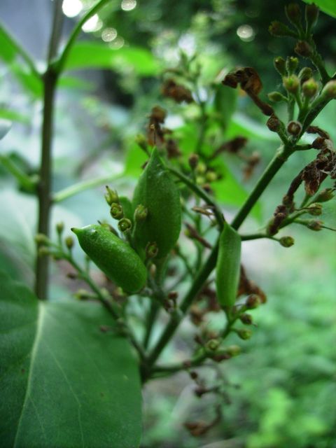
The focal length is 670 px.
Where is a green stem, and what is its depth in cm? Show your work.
Location: (262, 184)
Edges: (233, 227), (288, 146)
Size in pixels = sqrt((288 - 233)^2 + (227 - 146)^2) = 98 px
Physical size: about 1.3 cm
Depth = focal length * physical size / size in pixels = 670 * 1.3 / 98 = 8.9 cm
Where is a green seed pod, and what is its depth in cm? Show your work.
Location: (157, 208)
Edges: (155, 148), (158, 257)
Size in pixels = sqrt((158 - 155)^2 + (257 - 148)^2) = 109 px
Physical size: about 1.4 cm
Depth = focal length * physical size / size in pixels = 670 * 1.4 / 109 = 8.6 cm
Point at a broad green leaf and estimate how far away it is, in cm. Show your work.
Location: (111, 58)
Edges: (68, 54), (157, 63)
Size in pixels = sqrt((157 - 68)^2 + (63 - 54)^2) = 89 px
Physical size: about 2.7 cm
Depth = focal length * physical size / size in pixels = 670 * 2.7 / 89 = 20.3 cm
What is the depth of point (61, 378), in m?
0.093
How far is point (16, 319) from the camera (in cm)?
10.0
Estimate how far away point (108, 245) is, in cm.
8.3
